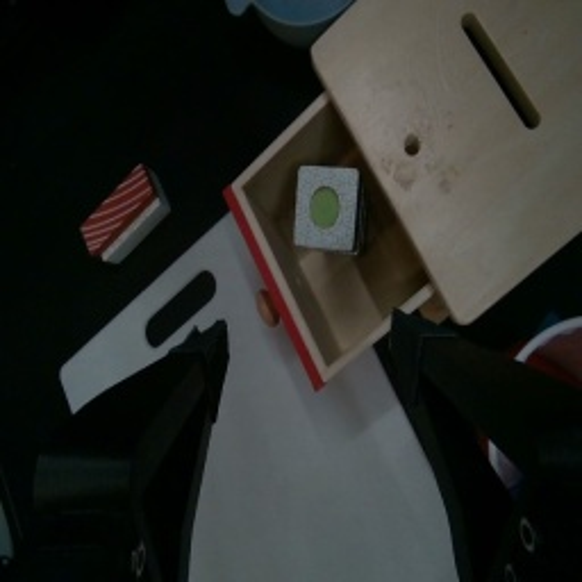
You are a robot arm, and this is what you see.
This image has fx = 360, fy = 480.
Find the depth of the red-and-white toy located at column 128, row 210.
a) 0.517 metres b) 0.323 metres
b
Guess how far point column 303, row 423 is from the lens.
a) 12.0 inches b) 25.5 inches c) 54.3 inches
a
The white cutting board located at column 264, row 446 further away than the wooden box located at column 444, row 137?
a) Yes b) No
a
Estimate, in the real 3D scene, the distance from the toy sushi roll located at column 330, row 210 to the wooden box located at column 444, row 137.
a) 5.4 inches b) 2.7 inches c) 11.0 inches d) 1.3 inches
b
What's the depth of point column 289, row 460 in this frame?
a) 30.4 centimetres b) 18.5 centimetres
a
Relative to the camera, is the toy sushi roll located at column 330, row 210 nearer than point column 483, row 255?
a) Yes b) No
b
